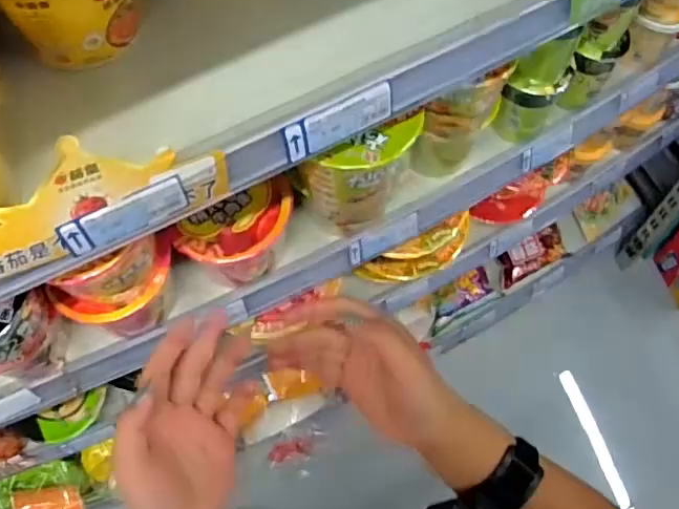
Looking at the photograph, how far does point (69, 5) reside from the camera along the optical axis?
42.7cm

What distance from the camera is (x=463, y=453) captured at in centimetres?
44.1

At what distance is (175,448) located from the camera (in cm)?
39.3

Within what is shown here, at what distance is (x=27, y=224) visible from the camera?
0.403 m

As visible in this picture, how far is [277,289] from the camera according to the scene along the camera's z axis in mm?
729

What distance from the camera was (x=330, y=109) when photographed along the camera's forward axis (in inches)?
18.78
